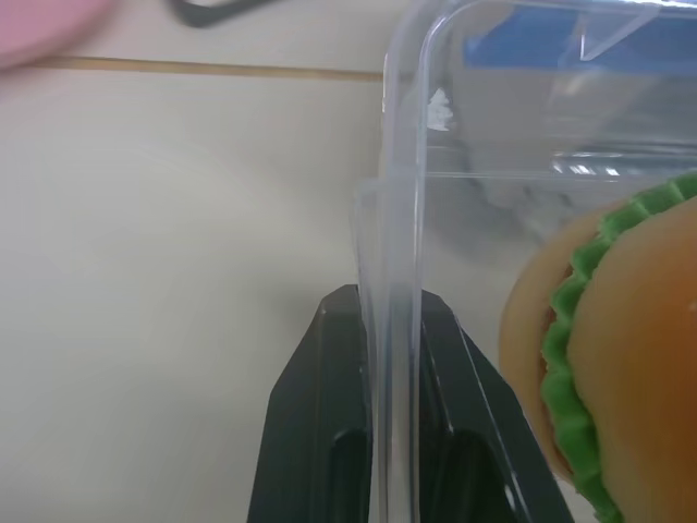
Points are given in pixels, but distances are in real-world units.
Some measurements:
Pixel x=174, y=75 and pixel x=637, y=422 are 0.255 m apart.
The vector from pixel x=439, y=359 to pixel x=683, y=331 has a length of 0.037 m.
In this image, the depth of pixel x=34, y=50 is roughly 0.209 m.
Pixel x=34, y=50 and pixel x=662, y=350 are 0.276 m apart.
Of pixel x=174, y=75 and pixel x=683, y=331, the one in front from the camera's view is pixel x=683, y=331.
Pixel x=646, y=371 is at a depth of 0.069 m.
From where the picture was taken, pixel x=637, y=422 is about 0.070 m away.
